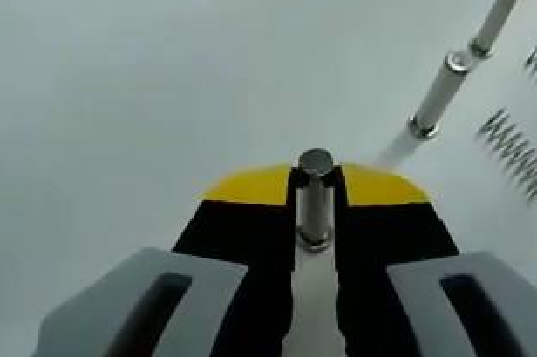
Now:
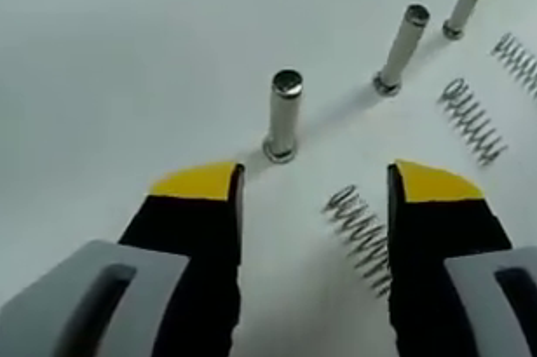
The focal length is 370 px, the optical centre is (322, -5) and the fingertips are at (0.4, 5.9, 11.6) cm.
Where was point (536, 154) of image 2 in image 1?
out of view
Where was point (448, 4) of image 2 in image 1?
[471, 16]
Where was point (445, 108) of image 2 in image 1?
[486, 140]
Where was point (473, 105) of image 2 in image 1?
[517, 133]
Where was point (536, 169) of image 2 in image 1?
out of view
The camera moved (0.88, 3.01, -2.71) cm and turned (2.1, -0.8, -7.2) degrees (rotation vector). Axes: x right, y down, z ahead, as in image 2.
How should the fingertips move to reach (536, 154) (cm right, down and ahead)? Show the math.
Same point in image 1: out of view, so can't triangulate
Estimated depth: about 17.8 cm
Right of the camera: about 12.7 cm
Down from the camera: about 9.4 cm
From the fingertips = (right, down, depth) - fingertips = (12.7, 9.4, 17.8) - (0.4, 5.9, 11.6) = (12.3, 3.5, 6.2) cm
Between the fingers? no
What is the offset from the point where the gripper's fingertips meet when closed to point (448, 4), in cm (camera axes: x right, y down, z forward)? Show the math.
Same point in image 1: (471, 16)
Lens distortion: small
Without the rotation = (471, 16) rotated by (-2.1, 0.8, 7.2) degrees = (473, 49)
Disparity in y = 49 - 4 = 45 px
Pixels from centre = 49 - (-5) = 54 px
Depth = (focal length * move down - pixels from centre * move ahead) / disparity = (370 * 3.01 - 54 * (-2.71)) / 45 = (1113.7 - (-146.34)) / 45 = 1260.04 / 45 = 28.0 cm
Right of the camera: about 10.0 cm
Down from the camera: about 0.7 cm
From the fingertips = (right, down, depth) - fingertips = (10.0, 0.7, 28.0) - (0.4, 5.9, 11.6) = (9.6, -5.2, 16.4) cm
Between the fingers? no
